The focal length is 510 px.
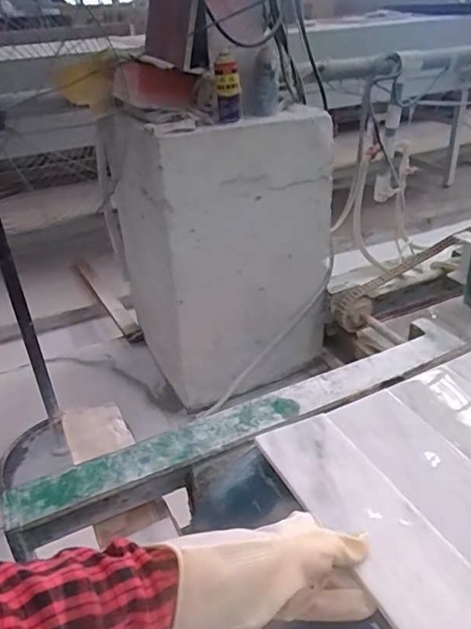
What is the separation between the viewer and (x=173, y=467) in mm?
663

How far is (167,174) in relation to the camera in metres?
1.312

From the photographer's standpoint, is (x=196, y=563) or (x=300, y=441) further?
(x=300, y=441)

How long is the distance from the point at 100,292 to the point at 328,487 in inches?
73.41

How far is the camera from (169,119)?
4.529 ft

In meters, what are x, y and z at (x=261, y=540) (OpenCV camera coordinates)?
(0.021, 0.179, 0.413)

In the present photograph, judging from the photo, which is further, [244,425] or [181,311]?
[181,311]

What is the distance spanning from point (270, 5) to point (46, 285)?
5.436 ft

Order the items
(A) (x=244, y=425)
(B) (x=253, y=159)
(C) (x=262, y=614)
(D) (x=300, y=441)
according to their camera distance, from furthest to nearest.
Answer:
(B) (x=253, y=159) > (A) (x=244, y=425) > (D) (x=300, y=441) > (C) (x=262, y=614)

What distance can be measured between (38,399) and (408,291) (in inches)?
57.66

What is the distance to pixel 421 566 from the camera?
0.485m

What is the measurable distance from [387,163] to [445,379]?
6.010 ft

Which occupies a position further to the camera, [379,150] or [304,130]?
[379,150]

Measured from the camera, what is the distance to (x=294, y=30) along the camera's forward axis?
1.556 meters

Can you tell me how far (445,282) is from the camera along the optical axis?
6.821 ft

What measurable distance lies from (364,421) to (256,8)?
45.72 inches

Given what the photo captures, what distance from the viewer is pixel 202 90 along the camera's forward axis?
1.370 metres

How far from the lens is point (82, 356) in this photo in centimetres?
204.2

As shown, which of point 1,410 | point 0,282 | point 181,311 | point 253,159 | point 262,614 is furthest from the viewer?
point 0,282

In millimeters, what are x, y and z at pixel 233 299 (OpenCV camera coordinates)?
(-5, -46, 1608)

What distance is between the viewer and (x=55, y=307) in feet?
7.565

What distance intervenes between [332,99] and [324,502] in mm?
1822

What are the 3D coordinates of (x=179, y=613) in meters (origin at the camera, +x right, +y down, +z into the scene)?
(-0.036, 0.196, 0.345)
